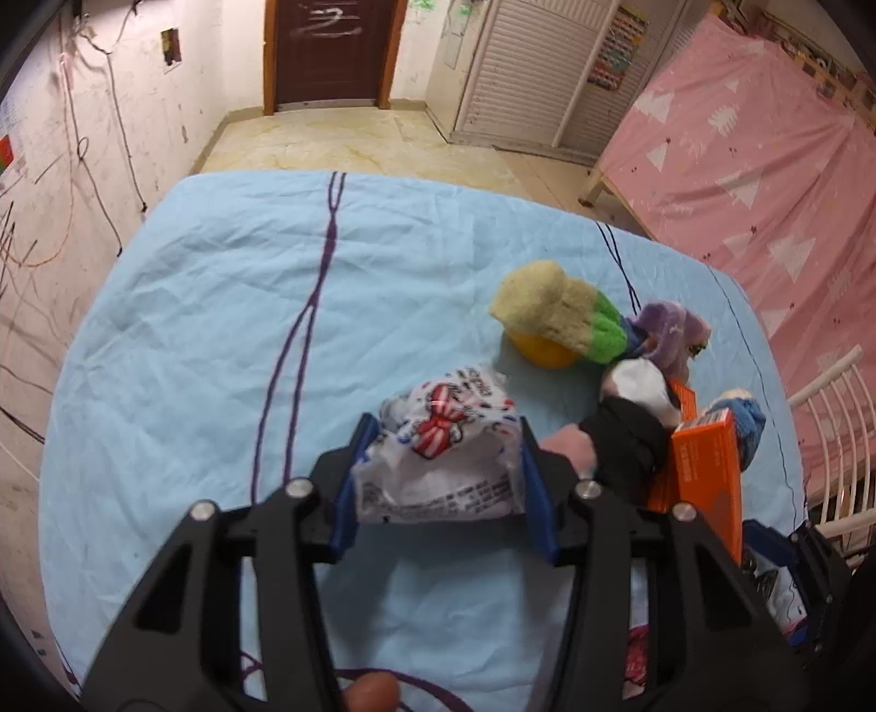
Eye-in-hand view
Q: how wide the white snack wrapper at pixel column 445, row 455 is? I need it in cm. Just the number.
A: 4.6
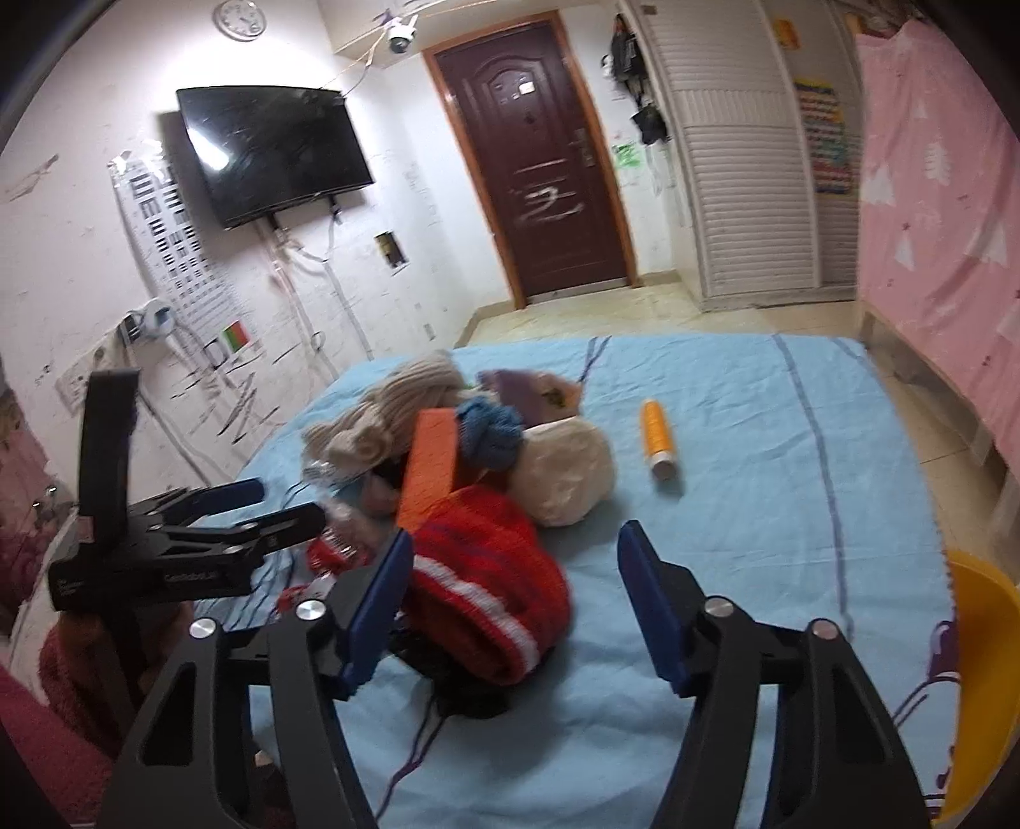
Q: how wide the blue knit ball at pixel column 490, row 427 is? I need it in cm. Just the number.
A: 3.1
